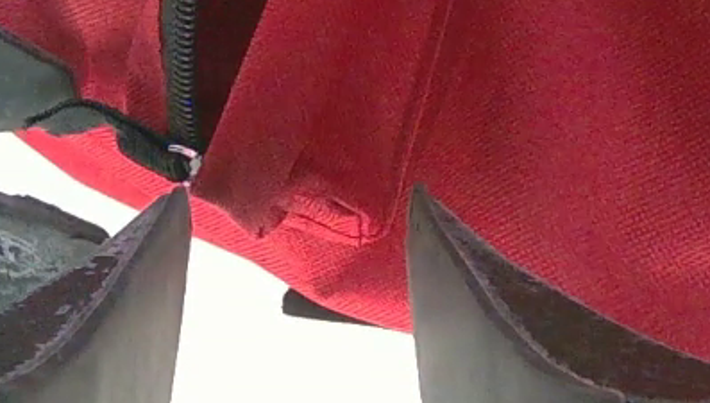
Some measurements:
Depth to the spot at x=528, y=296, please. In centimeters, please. about 9.8 cm
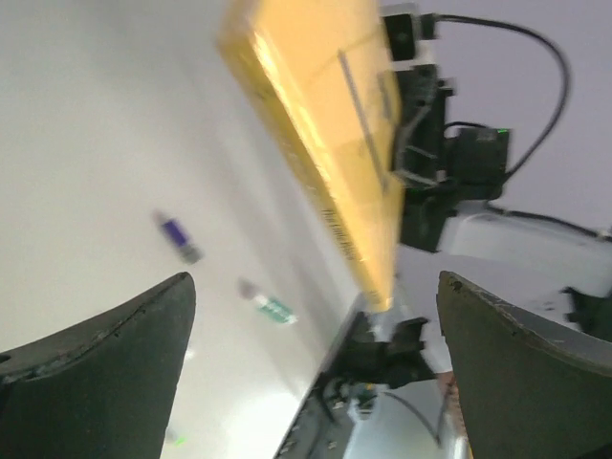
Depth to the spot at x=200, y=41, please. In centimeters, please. about 54.2 cm
